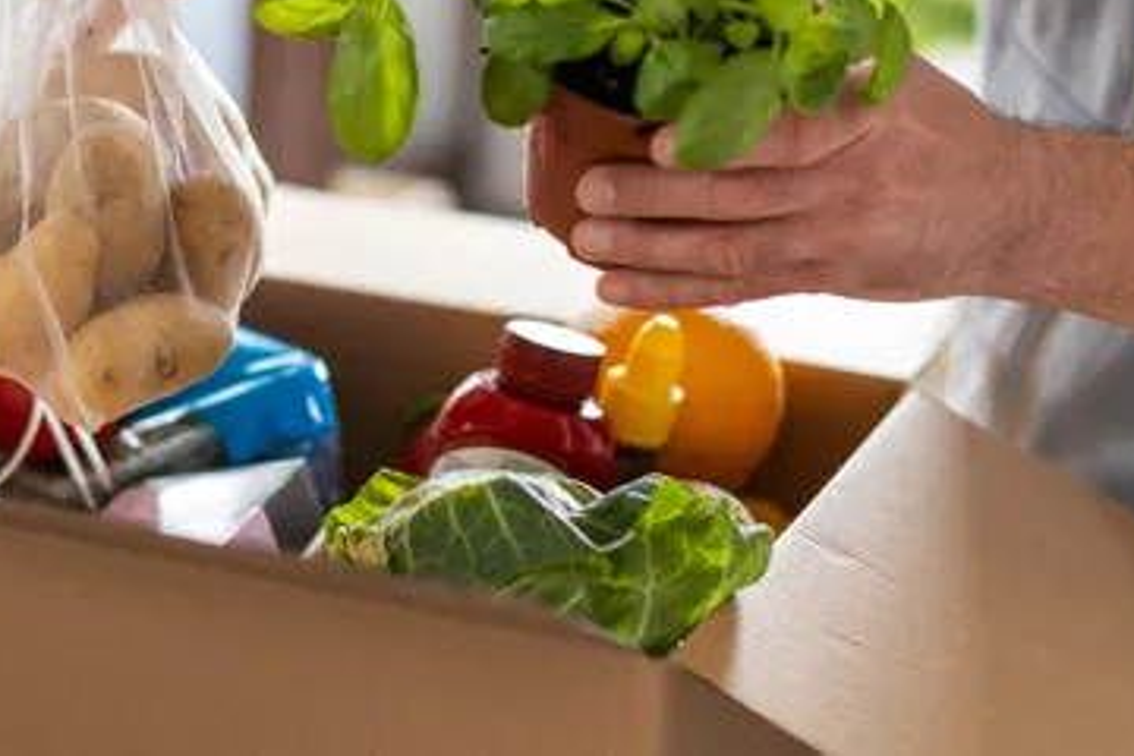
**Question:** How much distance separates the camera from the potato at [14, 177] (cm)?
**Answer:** Approximately 136.6 cm.

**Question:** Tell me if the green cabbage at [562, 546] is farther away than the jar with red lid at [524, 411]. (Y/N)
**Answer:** N

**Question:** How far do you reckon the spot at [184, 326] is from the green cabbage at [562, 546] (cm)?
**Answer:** Approximately 24.2 cm.

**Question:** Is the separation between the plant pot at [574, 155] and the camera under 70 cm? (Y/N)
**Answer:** N

